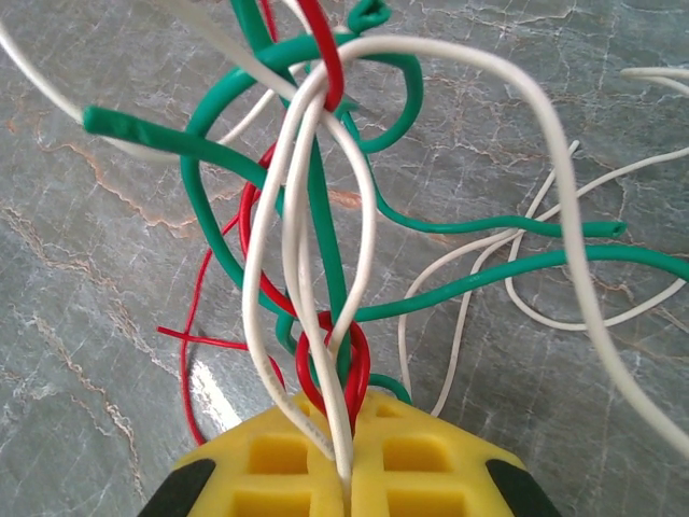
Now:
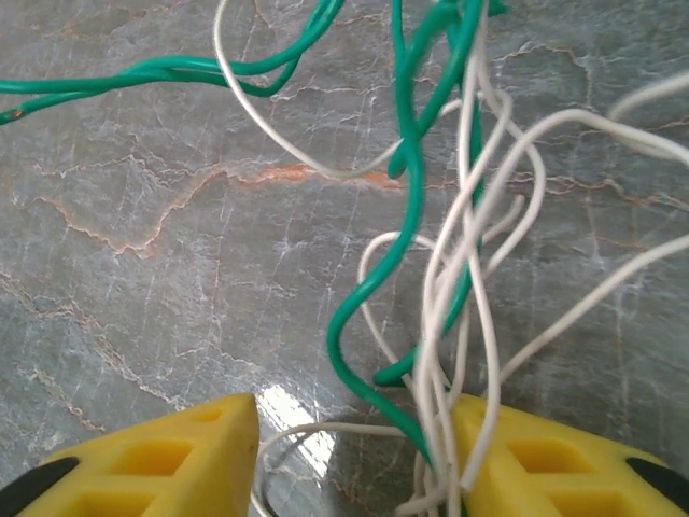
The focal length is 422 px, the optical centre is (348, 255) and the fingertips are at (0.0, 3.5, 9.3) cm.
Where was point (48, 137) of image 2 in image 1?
[90, 87]
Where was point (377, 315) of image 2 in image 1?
[407, 348]
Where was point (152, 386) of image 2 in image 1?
[165, 361]
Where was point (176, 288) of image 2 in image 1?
[207, 274]
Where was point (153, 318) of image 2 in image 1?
[178, 297]
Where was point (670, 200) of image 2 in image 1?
[667, 315]
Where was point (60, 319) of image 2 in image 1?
[72, 273]
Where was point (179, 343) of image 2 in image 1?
[201, 327]
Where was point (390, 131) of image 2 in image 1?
[446, 190]
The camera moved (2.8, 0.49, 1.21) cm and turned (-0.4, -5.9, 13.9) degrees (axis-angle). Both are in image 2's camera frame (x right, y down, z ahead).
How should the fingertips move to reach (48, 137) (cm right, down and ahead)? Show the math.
Match in image 1: (90, 87)
Lens distortion: small
Without the rotation = (90, 87) rotated by (0.4, 5.9, -13.9) degrees = (115, 152)
Disparity in x = 115 - 48 = 67 px
Pixels from centre = 115 - 348 = -233 px
Depth = (focal length * move right - pixels from centre * move ahead) / disparity = (422 * 2.8 - (-233) * 1.21) / 67 = (1181.6 - (-281.93)) / 67 = 1463.53 / 67 = 21.8 cm
Right of the camera ≈ -15.7 cm
Down from the camera ≈ -6.2 cm
Offset = (right, down, depth) - fingertips = (-15.7, -6.2, 21.8) - (0.0, 3.5, 9.3) = (-15.7, -9.7, 12.5) cm
Between the fingers? no
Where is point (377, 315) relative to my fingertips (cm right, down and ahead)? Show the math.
Match in image 1: (407, 348)
Lens distortion: small
Without the rotation = (407, 348) rotated by (0.4, 5.9, -13.9) degrees = (472, 324)
Disparity in x = 472 - 377 = 95 px
Pixels from centre = 472 - 348 = 124 px
Depth = (focal length * move right - pixels from centre * move ahead) / disparity = (422 * 2.8 - 124 * 1.21) / 95 = (1181.6 - 150.04) / 95 = 1031.56 / 95 = 10.9 cm
Right of the camera = (x - centre x) * depth / focal length = (377 - 348) * 10.9 / 422 = 0.7 cm
Down from the camera = (y - centre y) * depth / focal length = (315 - 255) * 10.9 / 422 = 1.5 cm
Offset = (right, down, depth) - fingertips = (0.7, 1.5, 10.9) - (0.0, 3.5, 9.3) = (0.7, -2.0, 1.6) cm
Between the fingers? no
